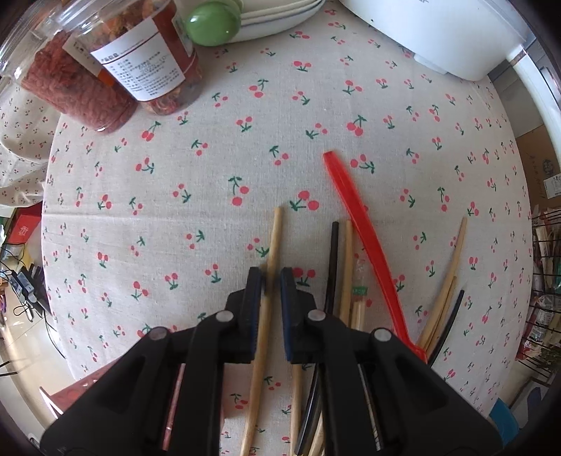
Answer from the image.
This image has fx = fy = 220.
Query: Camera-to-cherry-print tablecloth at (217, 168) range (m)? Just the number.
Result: 0.13
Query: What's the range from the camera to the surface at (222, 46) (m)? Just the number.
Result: 0.14
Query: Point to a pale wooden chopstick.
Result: (274, 231)
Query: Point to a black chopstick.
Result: (333, 253)
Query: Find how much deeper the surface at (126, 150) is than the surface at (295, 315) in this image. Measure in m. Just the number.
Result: 0.06
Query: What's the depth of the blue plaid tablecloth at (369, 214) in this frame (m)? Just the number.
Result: Not visible.
